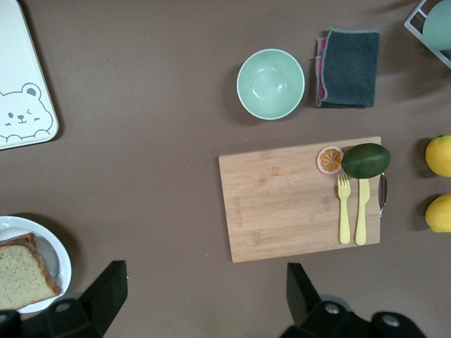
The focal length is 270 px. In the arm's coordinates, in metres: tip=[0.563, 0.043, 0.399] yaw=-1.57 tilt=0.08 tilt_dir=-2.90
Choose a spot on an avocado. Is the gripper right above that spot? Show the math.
Avocado: at (365, 160)
Where the gripper would land: (216, 161)
Error right in the picture ≈ 0.272 m
Error up in the picture ≈ 0.009 m
Picture right, in the arm's axes = (cos(yaw), sin(yaw)) = (cos(-1.57), sin(-1.57)) = (0.001, -1.000)
Picture up, in the arm's axes = (-sin(yaw), cos(yaw)) = (1.000, 0.001)
Move = error right × picture right + error up × picture up = 0.272 × (0.001, -1.000) + 0.009 × (1.000, 0.001) = (0.009, -0.272) m
Goal = tip + move = (0.563, 0.043) + (0.009, -0.272) = (0.572, -0.229) m
Distance to move = √(0.009² + (-0.272)²) = 0.272 m
Lined up (within 0.02 m)? 0.272 ≥ 0.02, so no
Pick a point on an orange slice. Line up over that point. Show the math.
Orange slice: at (329, 159)
Where the gripper would land: (216, 161)
Error right in the picture ≈ 0.227 m
Error up in the picture ≈ 0.003 m
Picture right, in the arm's axes = (cos(yaw), sin(yaw)) = (cos(-1.57), sin(-1.57)) = (0.001, -1.000)
Picture up, in the arm's axes = (-sin(yaw), cos(yaw)) = (1.000, 0.001)
Move = error right × picture right + error up × picture up = 0.227 × (0.001, -1.000) + 0.003 × (1.000, 0.001) = (0.003, -0.227) m
Goal = tip + move = (0.563, 0.043) + (0.003, -0.227) = (0.566, -0.184) m
Distance to move = √(0.003² + (-0.227)²) = 0.227 m
Lined up before the move (within 0.02 m)? 0.227 ≥ 0.02, so no
